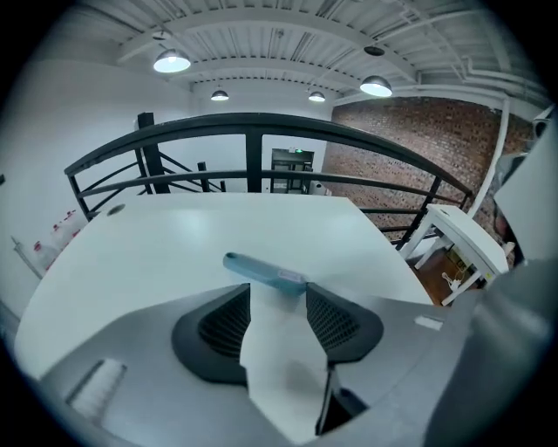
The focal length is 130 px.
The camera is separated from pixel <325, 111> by 4965 millimeters.
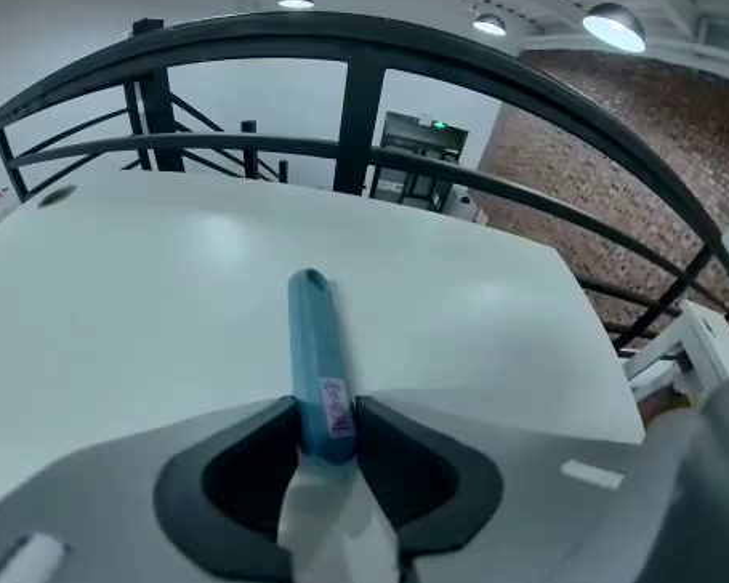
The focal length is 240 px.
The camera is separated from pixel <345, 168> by 464 millimeters.
